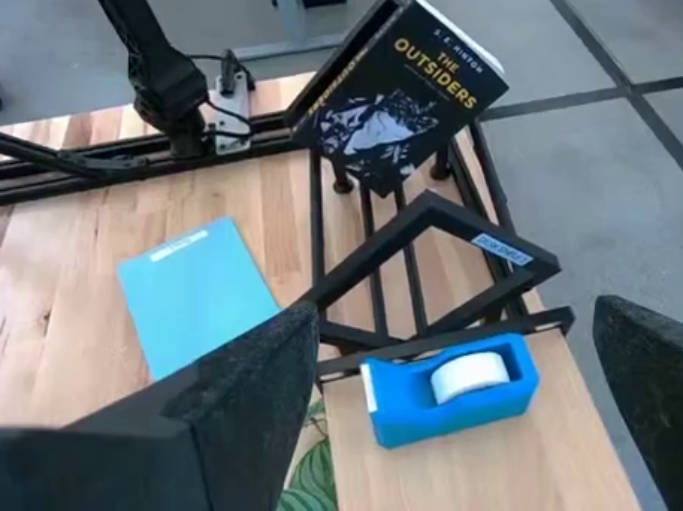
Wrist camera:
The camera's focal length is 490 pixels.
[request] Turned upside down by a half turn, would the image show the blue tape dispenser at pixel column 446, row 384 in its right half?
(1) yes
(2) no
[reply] (2) no
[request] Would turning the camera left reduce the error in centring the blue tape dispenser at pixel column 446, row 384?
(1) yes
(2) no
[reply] (2) no
